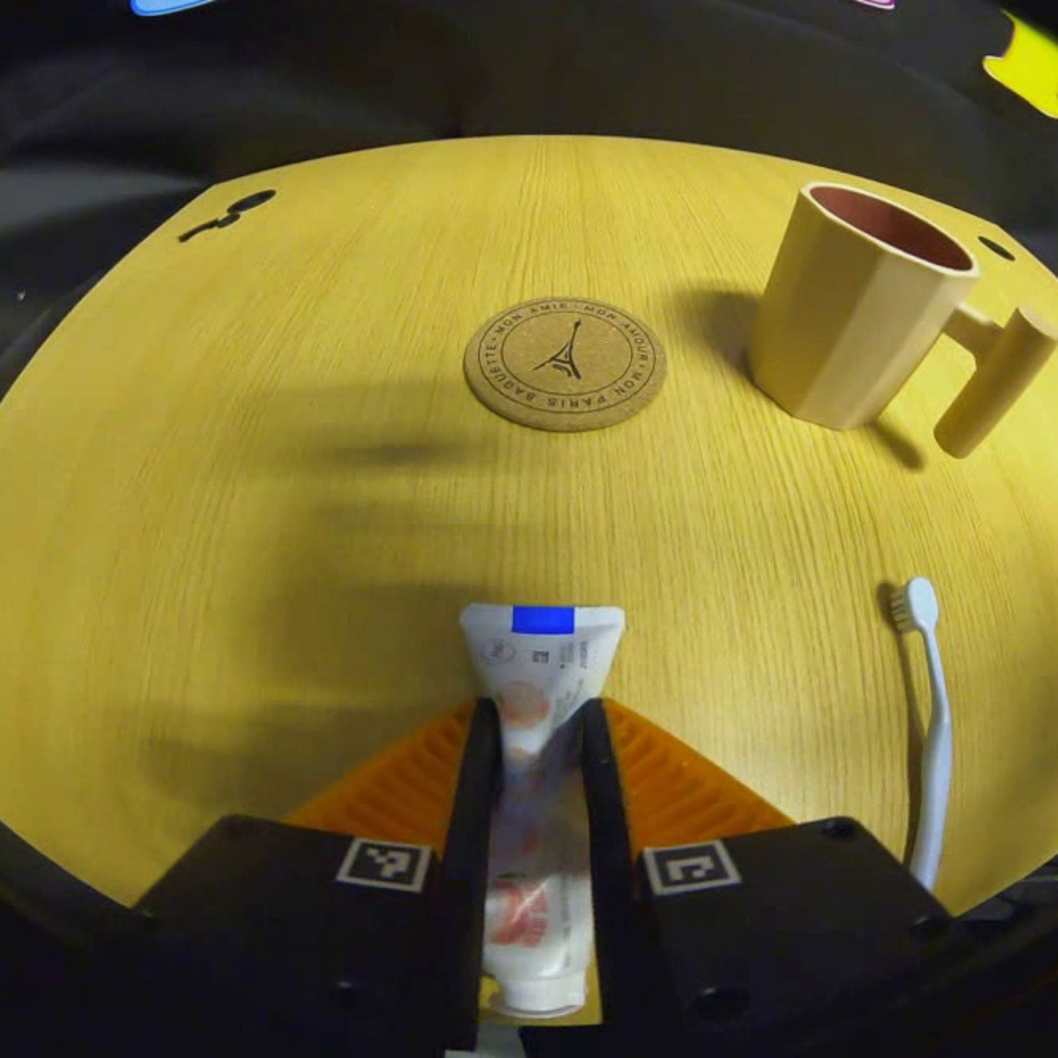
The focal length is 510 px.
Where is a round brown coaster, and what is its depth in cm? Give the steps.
Pixel: (564, 364)
Opposite edges: (464, 365), (664, 365)
Size in pixels = 664 - 464 = 200 px
Physical size: about 9.0 cm
Depth = focal length * physical size / size in pixels = 510 * 9.0 / 200 = 22.9 cm
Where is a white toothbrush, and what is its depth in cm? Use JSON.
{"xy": [917, 607], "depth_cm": 14.6}
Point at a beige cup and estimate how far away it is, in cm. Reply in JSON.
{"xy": [874, 274], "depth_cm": 12.7}
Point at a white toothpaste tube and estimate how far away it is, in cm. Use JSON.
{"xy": [542, 647], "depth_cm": 12.8}
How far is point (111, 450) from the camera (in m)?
0.200
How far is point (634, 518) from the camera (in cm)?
17.9
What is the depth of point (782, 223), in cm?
30.4
